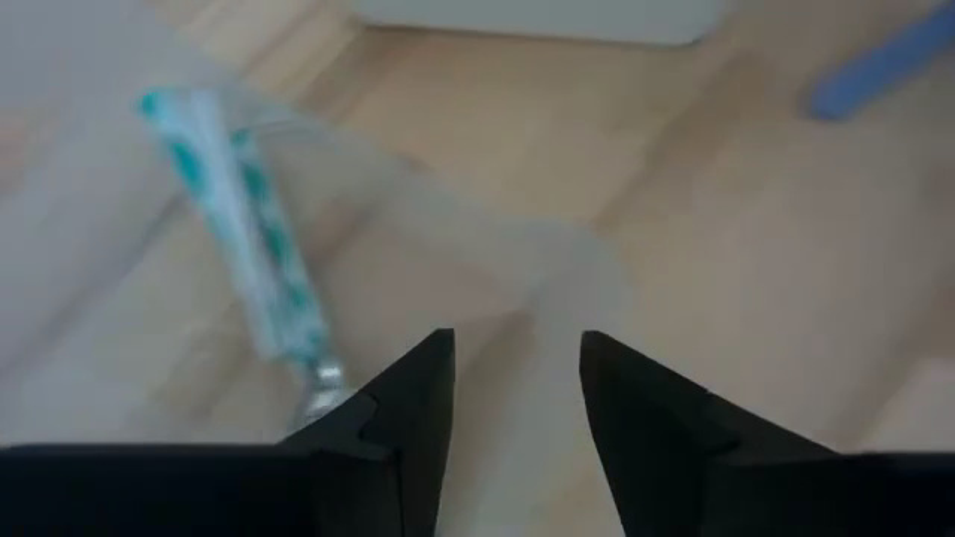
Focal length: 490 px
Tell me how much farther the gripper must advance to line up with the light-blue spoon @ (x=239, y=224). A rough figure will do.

4 inches.

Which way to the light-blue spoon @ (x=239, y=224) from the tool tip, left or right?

Left.

